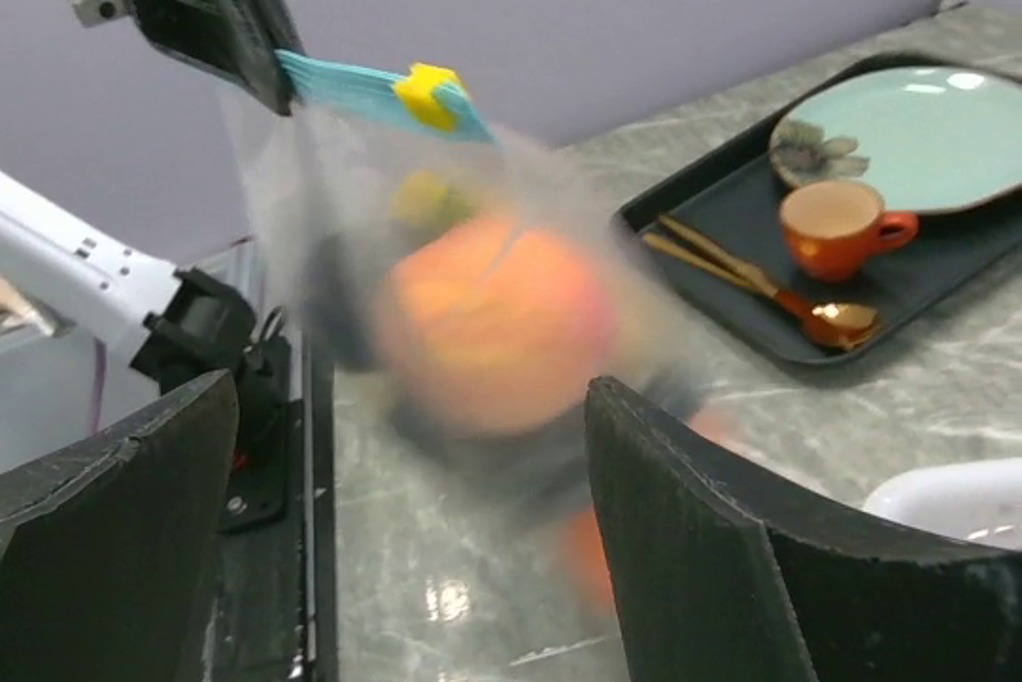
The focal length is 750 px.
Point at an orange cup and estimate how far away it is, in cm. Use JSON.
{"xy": [835, 223], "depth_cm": 51.0}
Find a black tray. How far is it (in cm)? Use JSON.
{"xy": [726, 195], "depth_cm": 65.3}
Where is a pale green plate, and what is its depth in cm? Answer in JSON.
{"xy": [928, 135], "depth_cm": 60.2}
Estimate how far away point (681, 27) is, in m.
0.764
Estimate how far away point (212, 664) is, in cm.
48.3
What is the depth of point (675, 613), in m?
0.094
